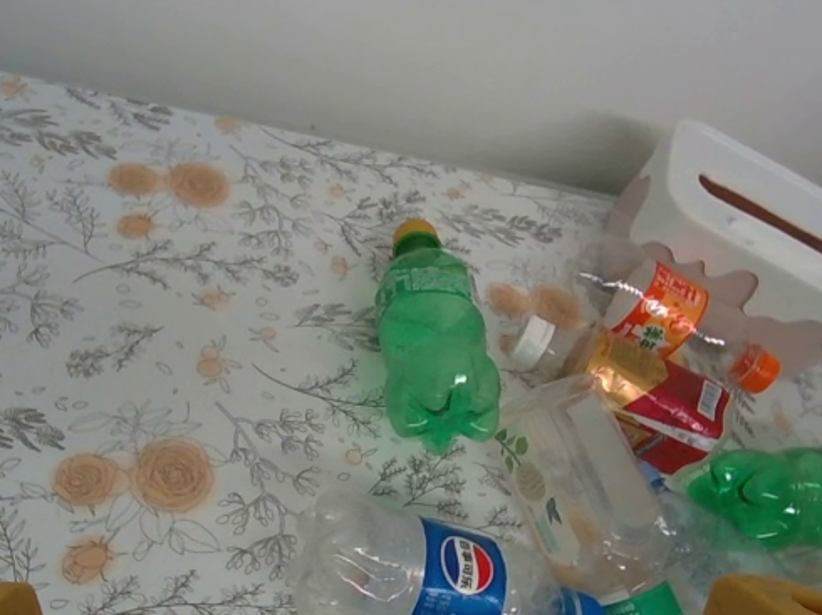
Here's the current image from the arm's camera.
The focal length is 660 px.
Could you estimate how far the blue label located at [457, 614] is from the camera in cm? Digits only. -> 28.3
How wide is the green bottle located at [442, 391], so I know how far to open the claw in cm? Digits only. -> 5.8
